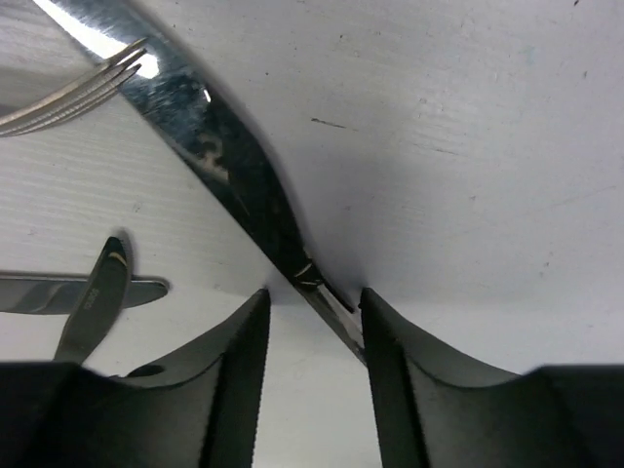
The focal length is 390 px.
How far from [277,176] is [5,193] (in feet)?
0.287

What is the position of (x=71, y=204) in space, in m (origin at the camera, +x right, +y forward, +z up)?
(-0.081, 0.123, 0.012)

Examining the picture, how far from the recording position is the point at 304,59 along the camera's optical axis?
0.095 meters

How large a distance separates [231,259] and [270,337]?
0.157 feet

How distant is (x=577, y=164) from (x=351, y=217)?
0.070 m

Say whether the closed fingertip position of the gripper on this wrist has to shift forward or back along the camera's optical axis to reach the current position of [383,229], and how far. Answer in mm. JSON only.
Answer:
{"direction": "back", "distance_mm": 19}

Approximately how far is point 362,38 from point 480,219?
0.229ft

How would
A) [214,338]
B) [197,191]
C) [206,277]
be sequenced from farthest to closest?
[206,277]
[197,191]
[214,338]

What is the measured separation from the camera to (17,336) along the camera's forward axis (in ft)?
0.555

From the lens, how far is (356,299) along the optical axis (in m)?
0.153

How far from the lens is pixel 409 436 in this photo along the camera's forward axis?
6.6cm

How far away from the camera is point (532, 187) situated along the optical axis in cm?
11.9

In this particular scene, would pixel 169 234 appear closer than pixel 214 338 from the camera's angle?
No

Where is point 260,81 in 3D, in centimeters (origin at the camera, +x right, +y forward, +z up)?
(-1.5, 9.9, 4.1)

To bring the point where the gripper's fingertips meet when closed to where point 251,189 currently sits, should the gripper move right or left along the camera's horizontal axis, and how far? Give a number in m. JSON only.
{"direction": "left", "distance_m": 0.020}

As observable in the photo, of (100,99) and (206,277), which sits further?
(206,277)

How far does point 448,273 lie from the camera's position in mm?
144

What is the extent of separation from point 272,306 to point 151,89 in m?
0.091

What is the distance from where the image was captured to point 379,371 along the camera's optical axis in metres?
0.096

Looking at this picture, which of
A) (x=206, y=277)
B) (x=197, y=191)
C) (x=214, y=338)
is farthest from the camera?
(x=206, y=277)

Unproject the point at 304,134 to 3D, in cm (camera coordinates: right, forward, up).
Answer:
(-0.4, 10.8, 3.0)

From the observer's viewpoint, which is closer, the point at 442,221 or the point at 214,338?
the point at 214,338

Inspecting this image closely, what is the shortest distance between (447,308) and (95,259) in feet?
0.450

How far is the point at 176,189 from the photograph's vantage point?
4.72 inches

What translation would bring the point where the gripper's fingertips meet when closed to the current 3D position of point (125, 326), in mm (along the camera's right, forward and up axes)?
(-83, 15, -19)

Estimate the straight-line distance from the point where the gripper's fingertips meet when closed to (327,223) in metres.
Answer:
0.032

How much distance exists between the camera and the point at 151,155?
0.112 metres
